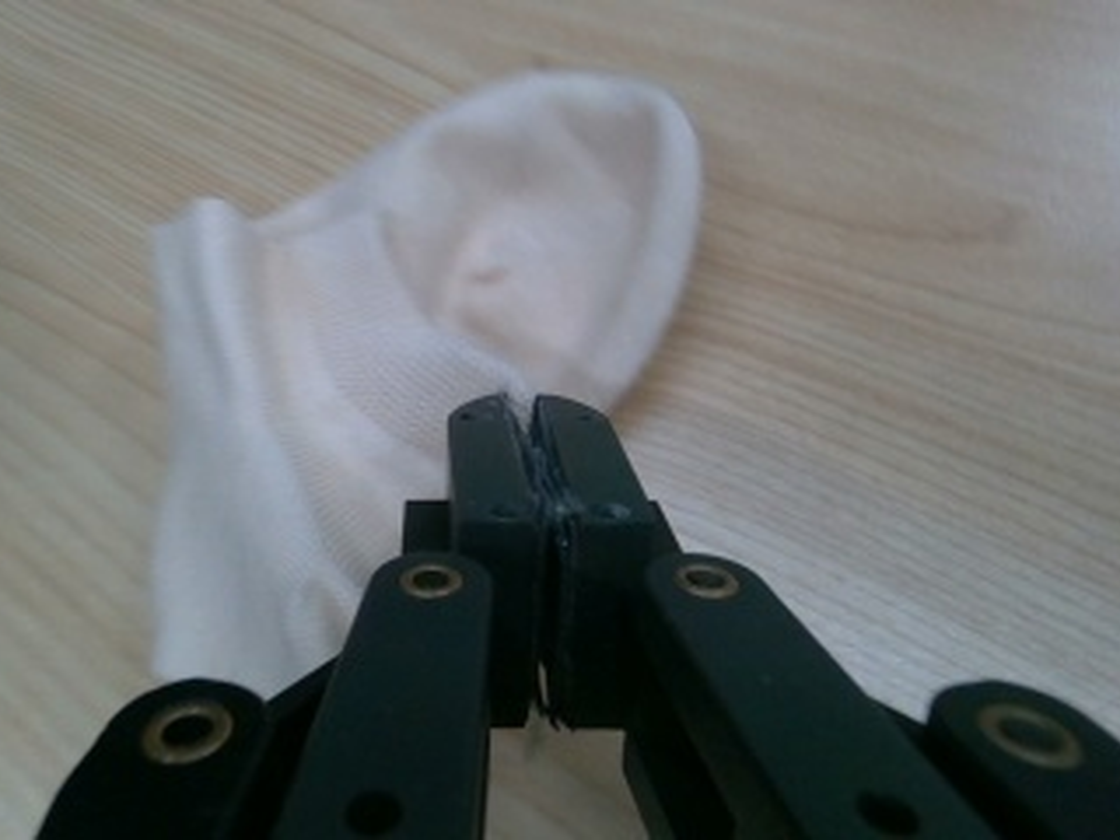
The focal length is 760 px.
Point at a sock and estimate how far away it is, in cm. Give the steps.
Position in the image: (470, 274)
Edges: (163, 516), (642, 85)
Size in the image = √((642 − 163)² + (516 − 85)²) = 644 px
Actual size ≈ 11.9 cm
Depth = focal length × actual size ÷ size in the image = 760 × 11.9 ÷ 644 = 14.0 cm
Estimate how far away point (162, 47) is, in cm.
19.8
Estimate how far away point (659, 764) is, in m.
0.068
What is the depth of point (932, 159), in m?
0.134
